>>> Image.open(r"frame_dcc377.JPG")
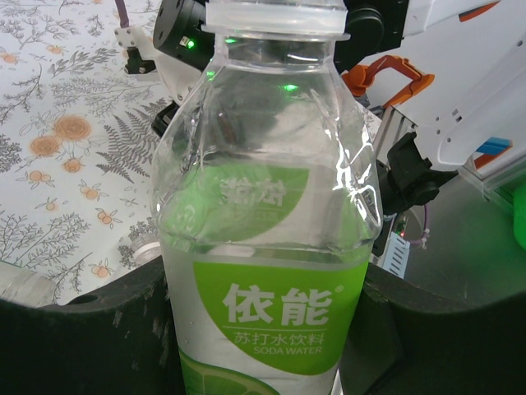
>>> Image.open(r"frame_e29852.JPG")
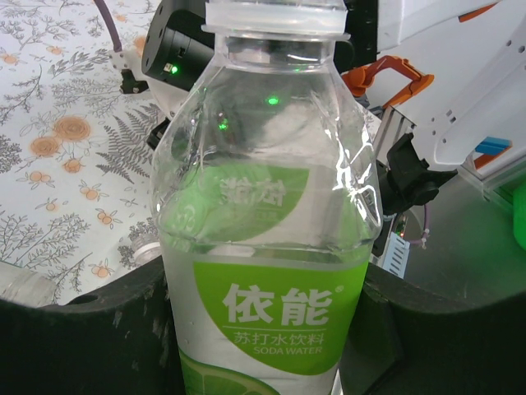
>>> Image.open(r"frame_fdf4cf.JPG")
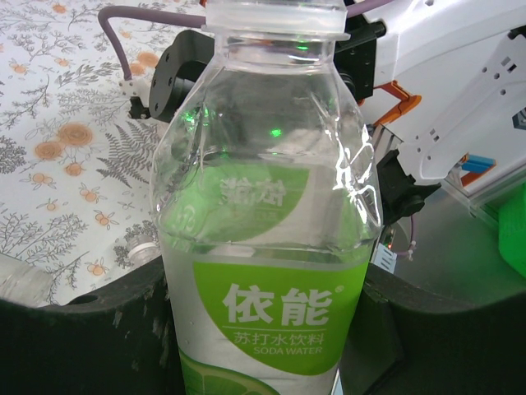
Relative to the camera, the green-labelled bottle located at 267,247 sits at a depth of 0.069 m.
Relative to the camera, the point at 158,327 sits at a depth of 0.085 m.
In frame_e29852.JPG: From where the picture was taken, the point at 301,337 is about 0.080 m away.
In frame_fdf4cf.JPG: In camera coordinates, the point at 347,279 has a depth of 0.075 m.
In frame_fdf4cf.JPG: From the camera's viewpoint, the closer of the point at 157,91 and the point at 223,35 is the point at 223,35.
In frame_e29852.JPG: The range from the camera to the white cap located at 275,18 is 0.071 m.
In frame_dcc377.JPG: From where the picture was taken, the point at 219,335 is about 0.080 m away.
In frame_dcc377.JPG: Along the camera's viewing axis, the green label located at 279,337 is 0.080 m out.
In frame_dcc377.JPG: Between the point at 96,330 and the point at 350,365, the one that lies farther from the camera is the point at 350,365.
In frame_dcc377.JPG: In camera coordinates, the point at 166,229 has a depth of 0.072 m.
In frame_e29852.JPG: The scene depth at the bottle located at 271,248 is 0.069 m.
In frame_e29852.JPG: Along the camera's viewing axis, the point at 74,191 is 0.369 m out.
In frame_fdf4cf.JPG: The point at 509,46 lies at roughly 0.326 m from the camera.
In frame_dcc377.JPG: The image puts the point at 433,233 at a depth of 0.588 m.
